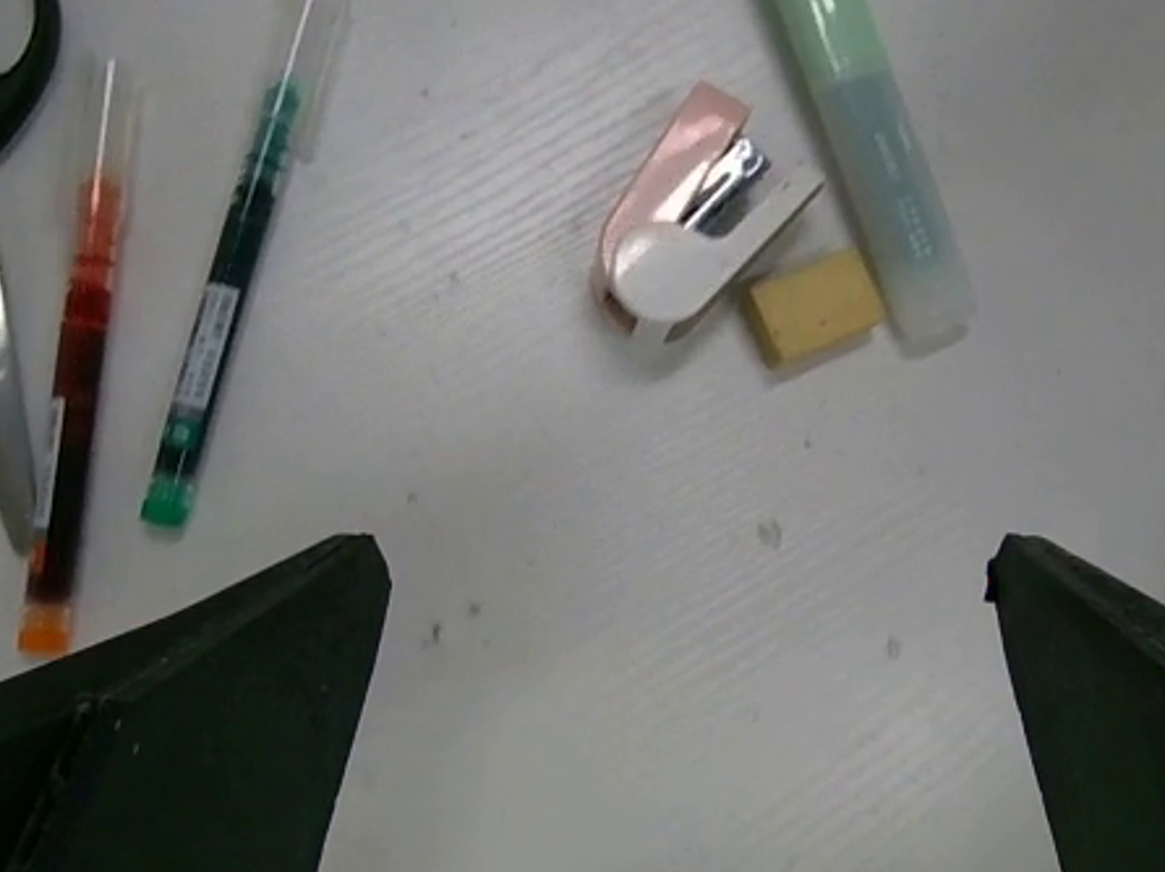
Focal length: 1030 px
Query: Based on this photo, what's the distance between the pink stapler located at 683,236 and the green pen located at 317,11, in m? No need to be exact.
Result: Best guess: 0.11 m.
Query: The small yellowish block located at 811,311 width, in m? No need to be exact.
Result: Just about 0.02 m.
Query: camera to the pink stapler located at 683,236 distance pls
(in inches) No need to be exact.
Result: Looks like 10 in.
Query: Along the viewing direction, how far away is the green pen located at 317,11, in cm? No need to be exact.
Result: About 26 cm from the camera.
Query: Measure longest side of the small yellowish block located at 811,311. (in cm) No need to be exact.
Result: around 4 cm
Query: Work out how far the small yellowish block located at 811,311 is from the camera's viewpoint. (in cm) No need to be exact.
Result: The camera is 27 cm from the small yellowish block located at 811,311.
